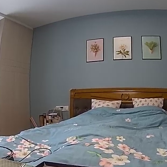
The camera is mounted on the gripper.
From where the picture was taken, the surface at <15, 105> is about 2768 millimetres away.
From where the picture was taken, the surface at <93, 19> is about 2796 millimetres away.
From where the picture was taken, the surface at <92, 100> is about 2484 millimetres away.
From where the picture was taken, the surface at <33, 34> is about 3283 millimetres away.
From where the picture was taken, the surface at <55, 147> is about 1025 millimetres away.
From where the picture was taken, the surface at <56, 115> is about 2806 millimetres away.
